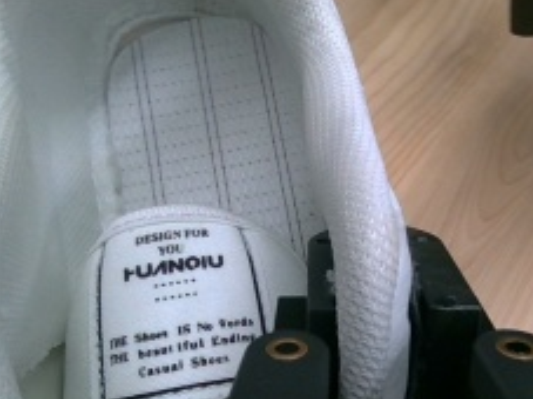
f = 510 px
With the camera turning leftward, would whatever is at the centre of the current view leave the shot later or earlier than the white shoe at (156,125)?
earlier

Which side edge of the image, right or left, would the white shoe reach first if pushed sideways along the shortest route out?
left

